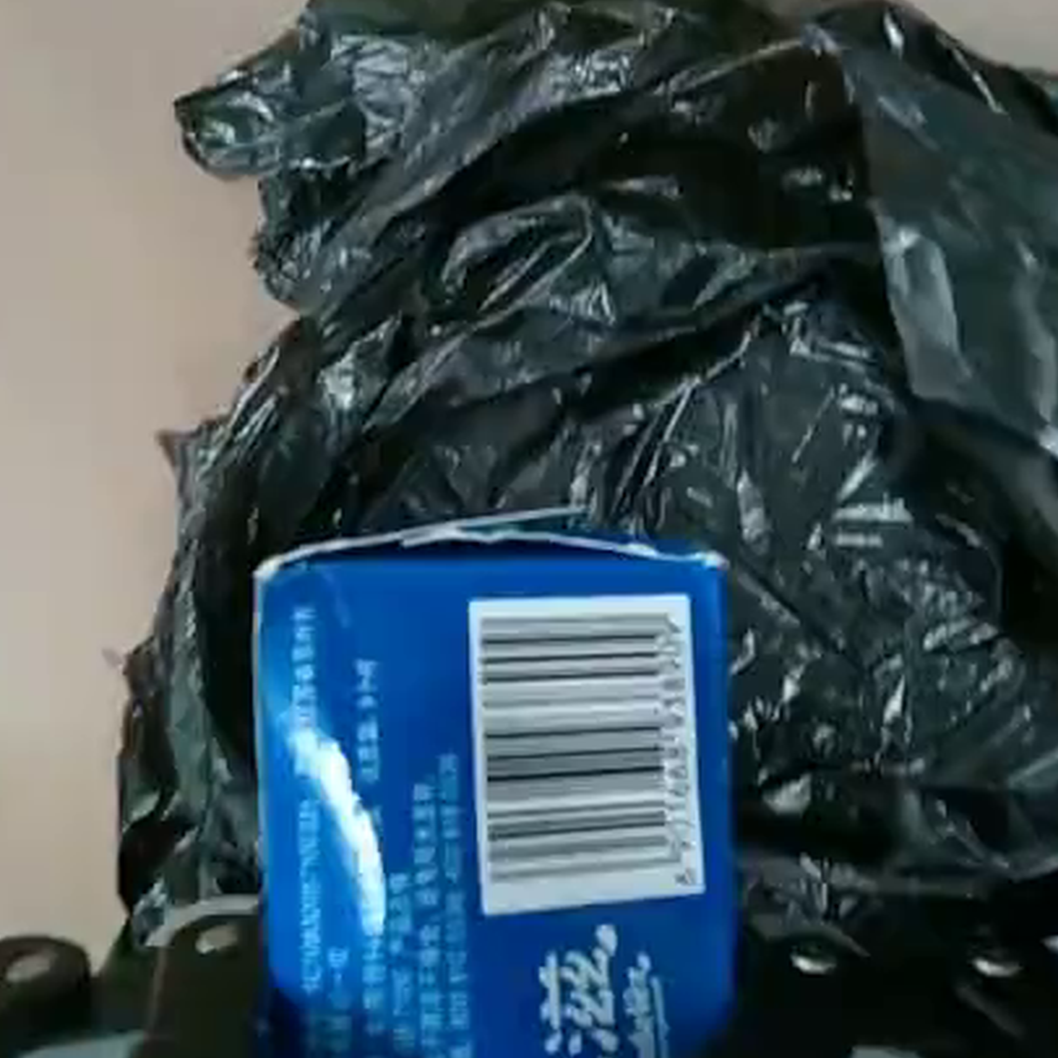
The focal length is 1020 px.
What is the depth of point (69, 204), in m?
0.325
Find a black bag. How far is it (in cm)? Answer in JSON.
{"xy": [994, 353], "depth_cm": 14.3}
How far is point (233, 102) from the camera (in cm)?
29.0
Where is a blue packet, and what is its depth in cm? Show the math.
Pixel: (493, 736)
Edges: (264, 834), (728, 821)
Size in pixels = √((728 − 264)² + (834 − 821)²) = 464 px
Physical size ≈ 4.5 cm
Distance = focal length × physical size / size in pixels = 1020 × 4.5 / 464 = 9.9 cm
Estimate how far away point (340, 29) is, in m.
0.268
